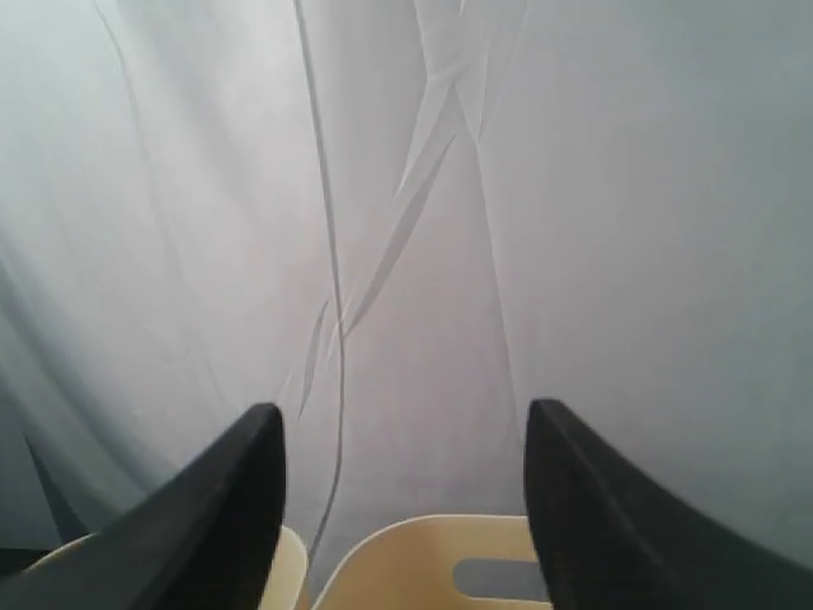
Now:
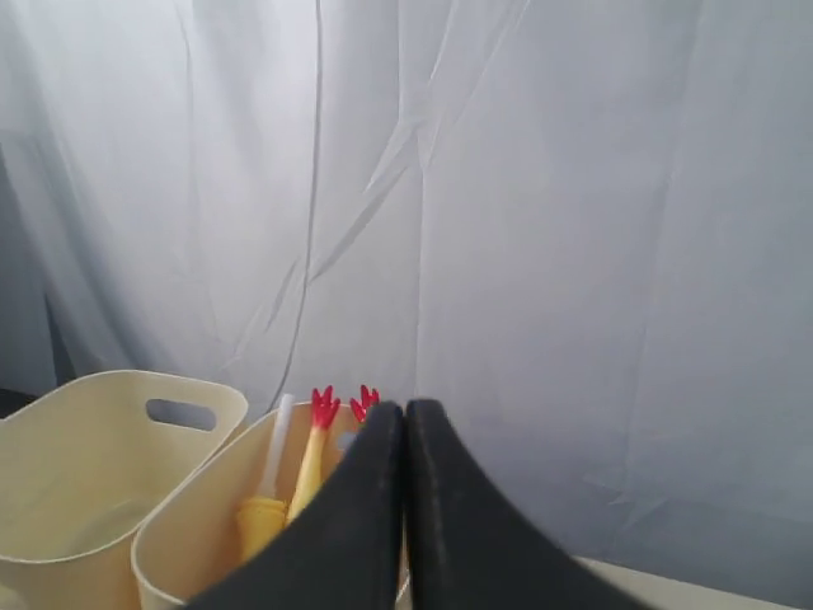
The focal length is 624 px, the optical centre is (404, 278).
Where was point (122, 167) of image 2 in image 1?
[70, 237]
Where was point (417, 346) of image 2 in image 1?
[514, 385]
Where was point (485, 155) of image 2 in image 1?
[563, 94]
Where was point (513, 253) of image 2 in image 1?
[631, 224]
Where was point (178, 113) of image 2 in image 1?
[126, 147]
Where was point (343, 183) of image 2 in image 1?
[366, 185]
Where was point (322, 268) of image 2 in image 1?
[360, 309]
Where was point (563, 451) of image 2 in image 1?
[758, 489]
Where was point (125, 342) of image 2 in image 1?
[124, 462]
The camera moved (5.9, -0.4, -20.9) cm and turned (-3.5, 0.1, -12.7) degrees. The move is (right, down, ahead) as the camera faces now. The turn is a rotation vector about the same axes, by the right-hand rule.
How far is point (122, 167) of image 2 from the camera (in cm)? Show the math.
In image 1: (70, 237)
Lens distortion: small
Corrected for the turn = (70, 237) rotated by (3.5, -0.1, 12.7) degrees = (87, 125)
Disparity in y = 125 - 167 = -42 px
Pixels from centre = 125 - 278 = -153 px
Depth = (focal length · move down - pixels from centre · move ahead) / disparity = (624 · (-0.4) - (-153) · (-20.9)) / (-42) = (-249.6 - 3197.7) / (-42) = -3447.3 / (-42) = 82.1 cm
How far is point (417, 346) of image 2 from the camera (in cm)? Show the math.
In image 1: (514, 385)
Lens distortion: small
Corrected for the turn = (514, 385) rotated by (3.5, -0.1, 12.7) degrees = (490, 368)
Disparity in x = 490 - 417 = 73 px
Pixels from centre = 490 - 404 = 86 px
Depth = (focal length · move right - pixels from centre · move ahead) / disparity = (624 · 5.9 - 86 · (-20.9)) / 73 = (3681.6 - (-1797.4)) / 73 = 5479 / 73 = 75.1 cm
